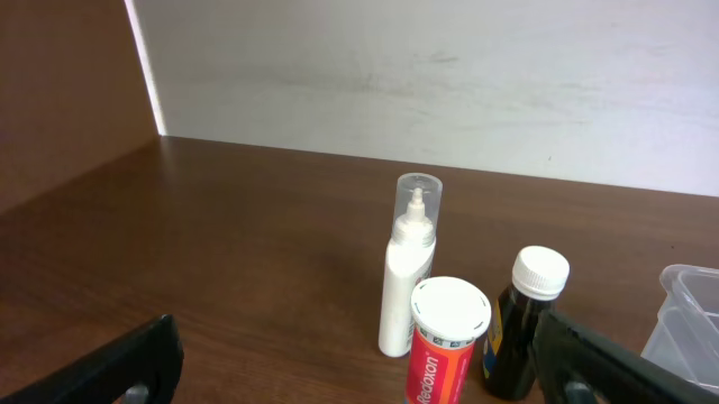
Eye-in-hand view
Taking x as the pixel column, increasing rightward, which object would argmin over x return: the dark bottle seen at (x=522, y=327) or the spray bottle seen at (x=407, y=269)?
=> The spray bottle
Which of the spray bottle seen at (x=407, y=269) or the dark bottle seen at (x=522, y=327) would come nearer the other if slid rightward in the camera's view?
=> The spray bottle
